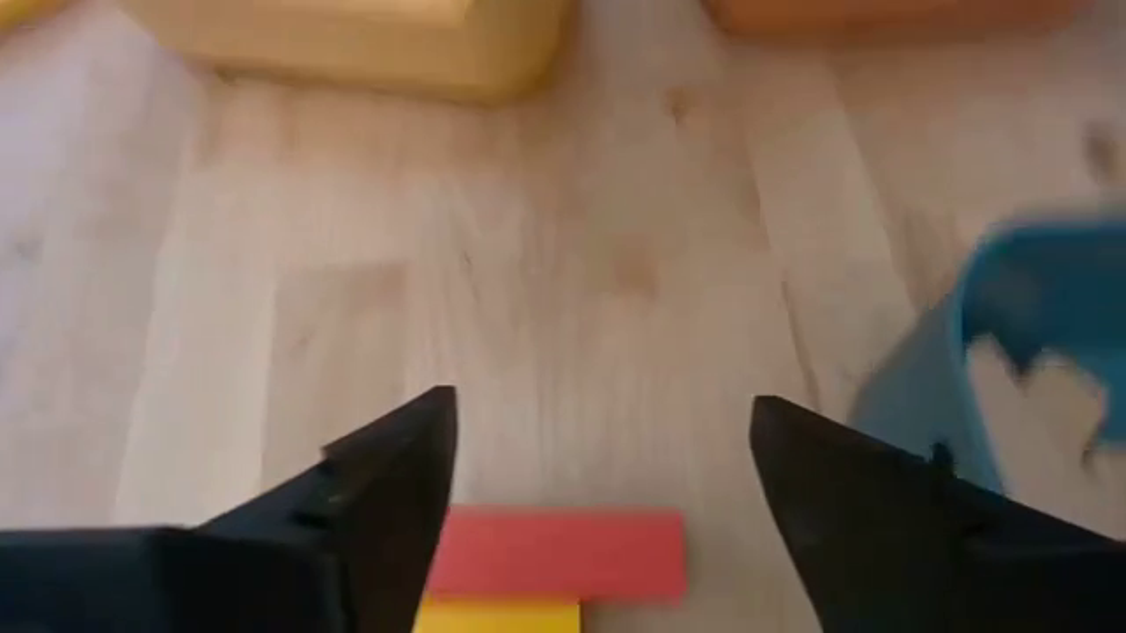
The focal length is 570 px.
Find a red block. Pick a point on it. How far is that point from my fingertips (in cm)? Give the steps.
Where the fingertips would meet: pixel (620, 421), depth ≈ 11.0 cm
Red block: pixel (560, 554), depth ≈ 16.7 cm
Ahead = object depth - fingertip depth = 16.7 - 11.0 = 5.7 cm
Right of the fingertips ≈ -1.2 cm
Down from the fingertips ≈ 4.9 cm
Straight-line distance = √(ahead² + right² + down²) = √(5.7² + (-1.2)² + 4.9²) = 7.6 cm
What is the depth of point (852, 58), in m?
0.254
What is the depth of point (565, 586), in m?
0.164
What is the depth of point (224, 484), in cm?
18.8
